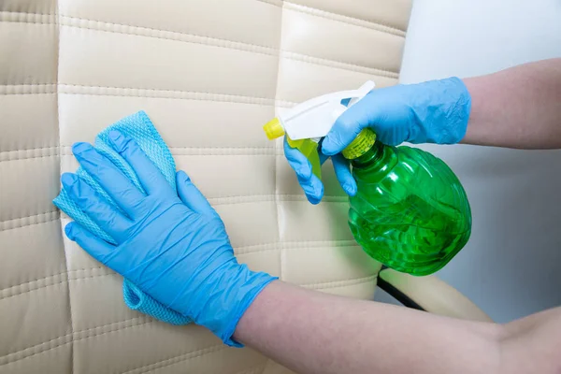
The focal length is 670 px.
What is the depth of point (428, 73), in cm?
85.2
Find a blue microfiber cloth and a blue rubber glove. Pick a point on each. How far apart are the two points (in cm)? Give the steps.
Blue microfiber cloth: pixel (166, 168), depth ≈ 61.8 cm
Blue rubber glove: pixel (164, 239), depth ≈ 58.9 cm
Gap across the image ≈ 6.3 cm
Depth gap = 61.8 - 58.9 = 2.9 cm
Total distance = √(gap across the image² + depth gap²) = √(6.3² + 2.9²) = 6.9 cm
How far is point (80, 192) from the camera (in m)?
0.580
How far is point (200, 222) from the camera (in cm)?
60.8
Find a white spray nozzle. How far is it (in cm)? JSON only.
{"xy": [313, 121], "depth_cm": 60.5}
